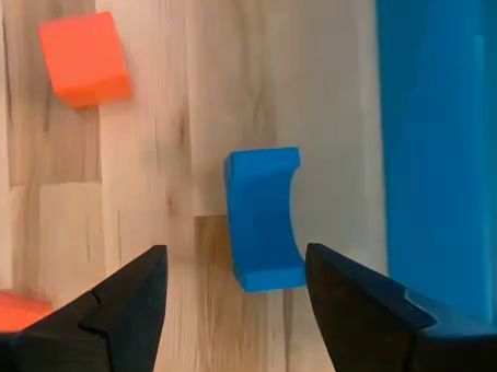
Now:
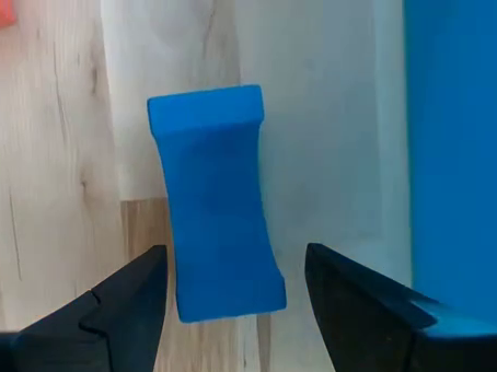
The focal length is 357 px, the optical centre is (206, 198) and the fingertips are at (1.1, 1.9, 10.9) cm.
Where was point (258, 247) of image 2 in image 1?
[290, 245]
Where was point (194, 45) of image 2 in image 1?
[247, 113]
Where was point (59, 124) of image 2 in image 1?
[156, 162]
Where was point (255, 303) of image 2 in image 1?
[284, 281]
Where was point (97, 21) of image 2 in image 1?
[186, 97]
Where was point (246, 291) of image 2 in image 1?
[278, 273]
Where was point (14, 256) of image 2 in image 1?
[118, 252]
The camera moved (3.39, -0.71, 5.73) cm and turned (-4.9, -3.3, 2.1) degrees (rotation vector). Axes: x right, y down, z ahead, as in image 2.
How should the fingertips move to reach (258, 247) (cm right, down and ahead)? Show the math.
In image 1: (290, 245)
Lens distortion: small
Corrected for the turn = (290, 245) rotated by (4.9, 3.3, -2.1) degrees = (312, 211)
Shift in x = 312 − 258 = 54 px
Pixels from centre = 312 − 206 = 106 px
Depth = (focal length × move right − pixels from centre × move ahead) ÷ shift = (357 × 3.39 − 106 × 5.73) ÷ 54 = (1210.23 − 607.38) ÷ 54 = 602.85 ÷ 54 = 11.2 cm
Right of the camera = (x − centre x) × depth ÷ focal length = (258 − 206) × 11.2 ÷ 357 = 1.6 cm
Down from the camera = (y − centre y) × depth ÷ focal length = (247 − 198) × 11.2 ÷ 357 = 1.5 cm
Offset = (right, down, depth) − fingertips = (1.6, 1.5, 11.2) − (1.1, 1.9, 10.9) = (0.5, -0.4, 0.3) cm
Would closing now pinch that exact spot? yes
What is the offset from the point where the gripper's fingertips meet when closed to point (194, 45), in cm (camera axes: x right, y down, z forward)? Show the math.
In image 1: (247, 113)
Lens distortion: small
Corrected for the turn = (247, 113) rotated by (4.9, 3.3, -2.1) degrees = (265, 77)
Shift in x = 265 − 194 = 71 px
Pixels from centre = 265 − 206 = 59 px
Depth = (focal length × move right − pixels from centre × move ahead) ÷ shift = (357 × 3.39 − 59 × 5.73) ÷ 71 = (1210.23 − 338.07) ÷ 71 = 872.16 ÷ 71 = 12.3 cm
Right of the camera = (x − centre x) × depth ÷ focal length = (194 − 206) × 12.3 ÷ 357 = -0.4 cm
Down from the camera = (y − centre y) × depth ÷ focal length = (45 − 198) × 12.3 ÷ 357 = -5.3 cm
Offset = (right, down, depth) − fingertips = (-0.4, -5.3, 12.3) − (1.1, 1.9, 10.9) = (-1.5, -7.2, 1.4) cm
Would closing now pinch that exact spot? no
